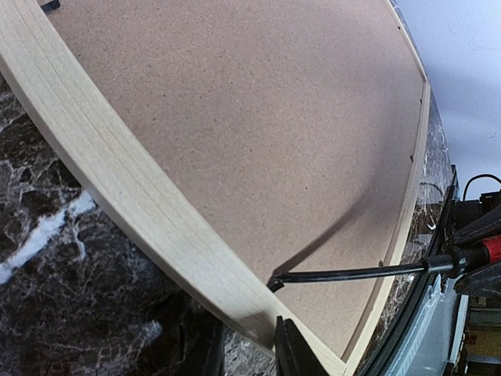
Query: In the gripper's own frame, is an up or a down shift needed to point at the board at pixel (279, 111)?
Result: up
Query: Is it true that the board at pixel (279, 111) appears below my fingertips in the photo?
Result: no
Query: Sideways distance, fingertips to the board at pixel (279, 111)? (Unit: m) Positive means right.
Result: 0.013
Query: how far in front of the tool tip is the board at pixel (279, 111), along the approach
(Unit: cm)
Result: 6.0
